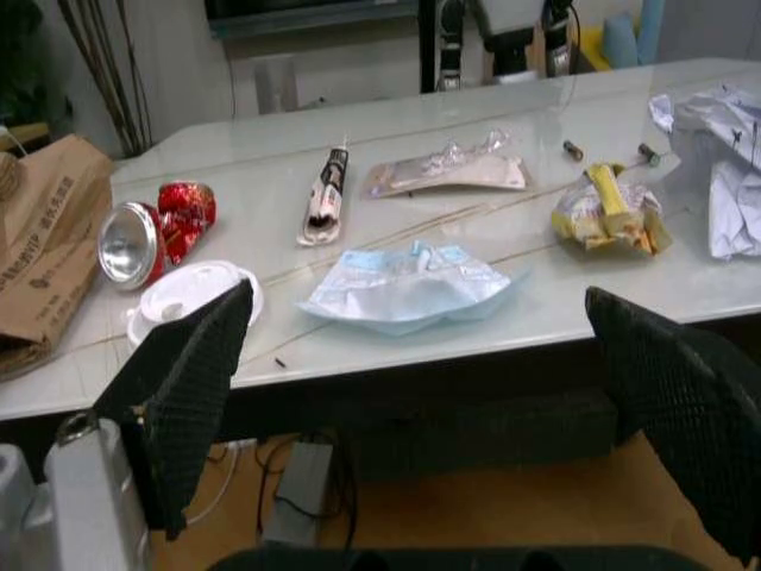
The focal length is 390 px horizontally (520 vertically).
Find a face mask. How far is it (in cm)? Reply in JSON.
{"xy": [410, 287], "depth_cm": 26.2}
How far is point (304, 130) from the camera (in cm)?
75.5
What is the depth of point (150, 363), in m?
0.079
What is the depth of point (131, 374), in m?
0.076
